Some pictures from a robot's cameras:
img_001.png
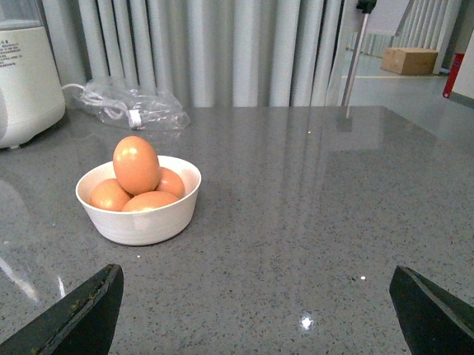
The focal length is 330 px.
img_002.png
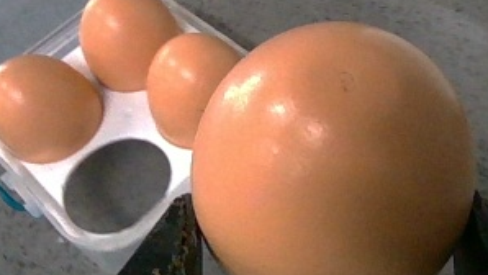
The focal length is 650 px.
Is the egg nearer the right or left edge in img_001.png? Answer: Left.
